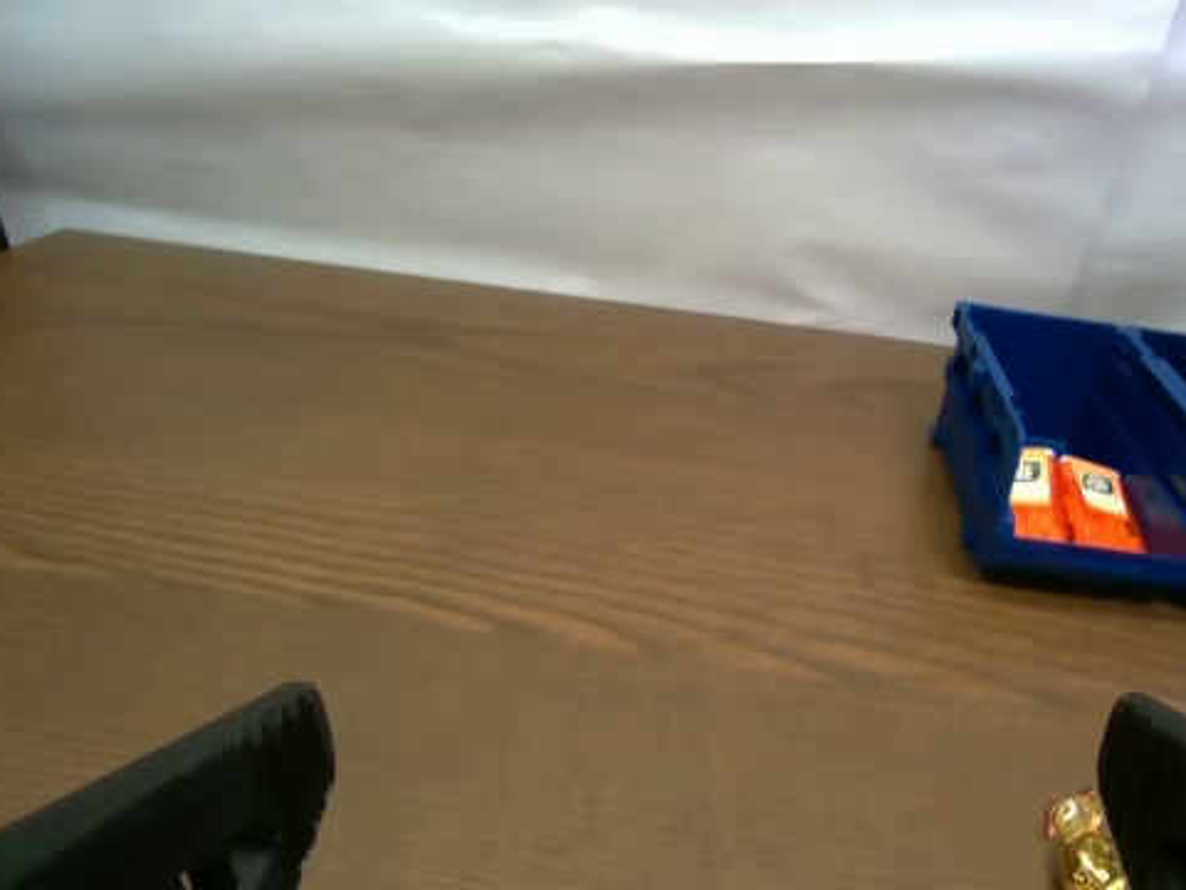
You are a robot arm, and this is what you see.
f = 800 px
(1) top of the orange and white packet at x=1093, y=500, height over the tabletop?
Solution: approx. 4.0 centimeters
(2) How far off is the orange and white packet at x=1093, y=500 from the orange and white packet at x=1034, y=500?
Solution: approx. 3.7 centimeters
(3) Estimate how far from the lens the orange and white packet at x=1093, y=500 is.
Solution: approx. 39.9 centimeters
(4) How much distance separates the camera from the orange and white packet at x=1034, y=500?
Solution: approx. 38.6 centimeters
